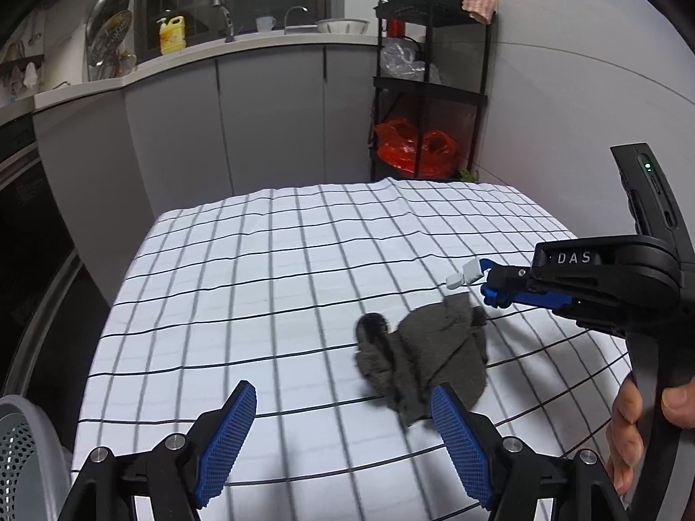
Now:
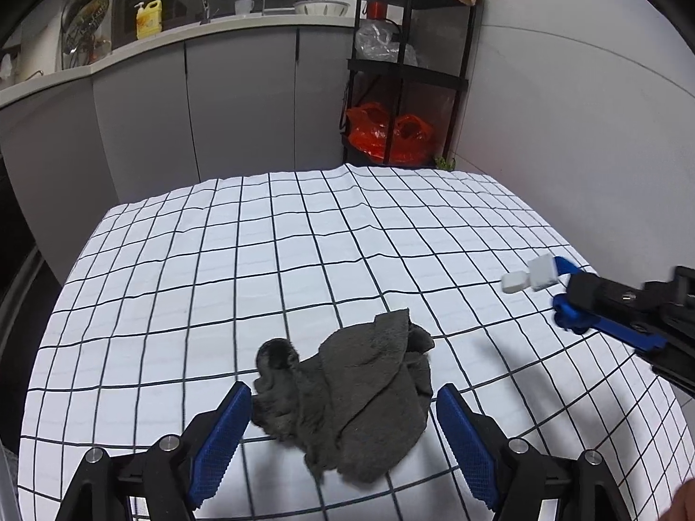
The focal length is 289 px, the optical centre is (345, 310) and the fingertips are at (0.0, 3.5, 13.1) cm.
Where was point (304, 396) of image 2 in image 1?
[398, 357]
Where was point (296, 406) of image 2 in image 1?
[391, 364]
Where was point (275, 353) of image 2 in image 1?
[367, 326]
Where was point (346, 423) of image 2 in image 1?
[432, 375]
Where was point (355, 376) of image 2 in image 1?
[436, 339]
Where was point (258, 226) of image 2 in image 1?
[321, 230]
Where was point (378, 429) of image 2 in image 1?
[456, 379]
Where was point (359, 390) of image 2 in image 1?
[440, 350]
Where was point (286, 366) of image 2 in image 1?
[379, 335]
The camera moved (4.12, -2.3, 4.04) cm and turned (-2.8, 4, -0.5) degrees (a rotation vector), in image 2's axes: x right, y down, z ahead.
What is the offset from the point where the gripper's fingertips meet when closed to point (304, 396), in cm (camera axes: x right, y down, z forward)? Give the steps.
Same point in image 1: (398, 357)
Lens distortion: small
With the camera's turn undone = (398, 357) rotated by (2.8, -4, 0.5) degrees = (377, 343)
Disparity in x = 377 - 304 = 73 px
Pixels from centre = 377 - 345 = 32 px
Depth = (focal length * move right - pixels from centre * move ahead) / disparity = (289 * 4.12 - 32 * 4.04) / 73 = (1190.68 - 129.28) / 73 = 1061.4 / 73 = 14.5 cm
Right of the camera ≈ -2.2 cm
Down from the camera ≈ 4.5 cm
From the fingertips = (right, down, depth) - fingertips = (-2.2, 4.5, 14.5) - (0.0, 3.5, 13.1) = (-2.2, 1.0, 1.4) cm
Between the fingers? maybe
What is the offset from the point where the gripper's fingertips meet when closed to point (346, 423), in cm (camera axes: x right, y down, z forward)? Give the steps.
Same point in image 1: (432, 375)
Lens distortion: too large to triangulate
Depth ≈ 13.1 cm
Right of the camera ≈ 0.0 cm
Down from the camera ≈ 5.4 cm
From the fingertips = (right, down, depth) - fingertips = (0.0, 5.4, 13.1) - (0.0, 3.5, 13.1) = (0.0, 1.9, 0.0) cm
Between the fingers? no
